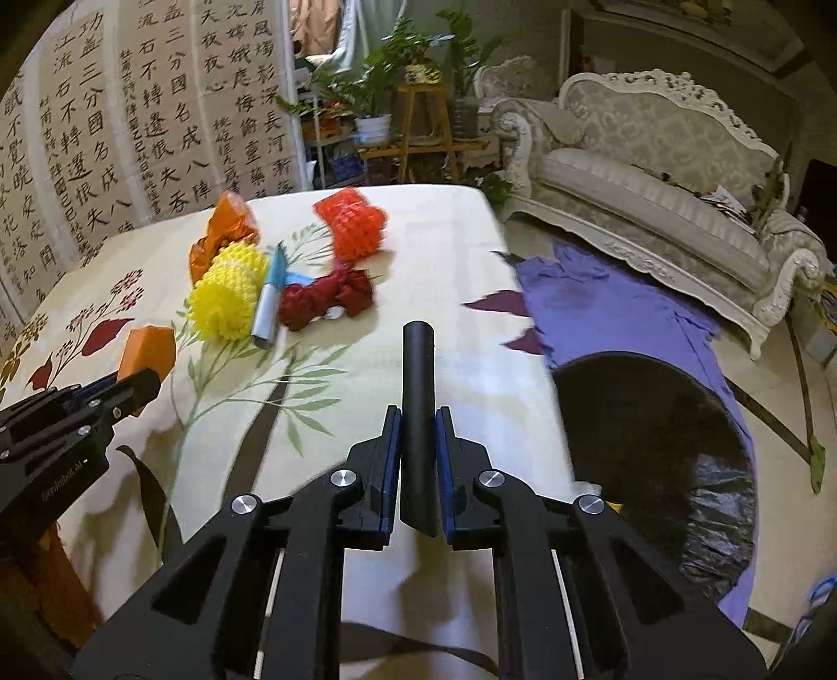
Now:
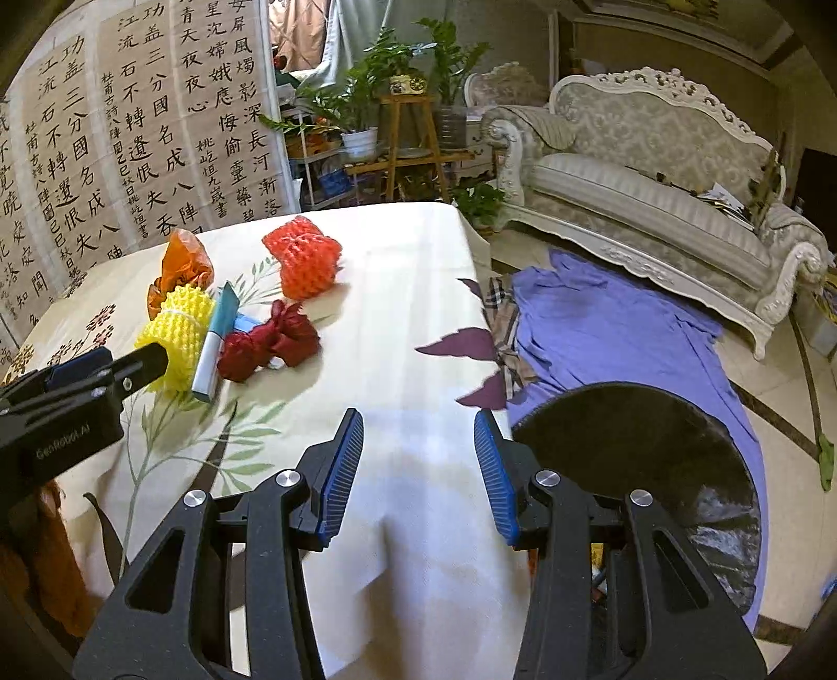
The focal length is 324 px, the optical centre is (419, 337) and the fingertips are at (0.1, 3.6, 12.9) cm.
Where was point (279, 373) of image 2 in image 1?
[337, 323]
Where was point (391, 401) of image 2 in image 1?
[445, 345]
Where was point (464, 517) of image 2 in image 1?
[522, 444]
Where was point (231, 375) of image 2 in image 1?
[293, 322]
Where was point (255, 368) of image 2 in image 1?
[311, 318]
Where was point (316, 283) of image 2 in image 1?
[366, 247]
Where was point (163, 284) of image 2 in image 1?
[208, 244]
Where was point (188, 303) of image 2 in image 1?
[244, 257]
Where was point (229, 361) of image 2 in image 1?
[291, 309]
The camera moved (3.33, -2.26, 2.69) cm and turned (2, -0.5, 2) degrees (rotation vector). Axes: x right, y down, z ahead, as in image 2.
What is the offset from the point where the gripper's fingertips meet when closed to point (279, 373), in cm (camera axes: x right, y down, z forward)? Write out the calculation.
Same point in image 1: (337, 323)
Lens distortion: too large to triangulate
Estimated depth ≈ 18.5 cm
Right of the camera ≈ -8.6 cm
Down from the camera ≈ 2.2 cm
Offset = (right, down, depth) - fingertips = (-8.6, 2.2, 18.5) - (0.1, 3.6, 12.9) = (-8.7, -1.4, 5.6) cm
Between the fingers? no
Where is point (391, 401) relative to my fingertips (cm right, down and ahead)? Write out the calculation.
Same point in image 1: (445, 345)
Lens distortion: small
Without the rotation = (445, 345) rotated by (-2, 0.5, -2) degrees = (448, 355)
Parallax in x = 448 - 391 = 57 px
Pixels from centre = 448 - 419 = 29 px
Depth = (focal length × move right - pixels from centre × move ahead) / parallax = (324 × 3.33 - 29 × 2.69) / 57 = (1078.92 - 78.01) / 57 = 1000.91 / 57 = 17.6 cm
Right of the camera = (x - centre x) × depth / focal length = (391 - 419) × 17.6 / 324 = -1.5 cm
Down from the camera = (y - centre y) × depth / focal length = (401 - 337) × 17.6 / 324 = 3.5 cm
Offset = (right, down, depth) - fingertips = (-1.5, 3.5, 17.6) - (0.1, 3.6, 12.9) = (-1.6, -0.1, 4.7) cm
Between the fingers? no
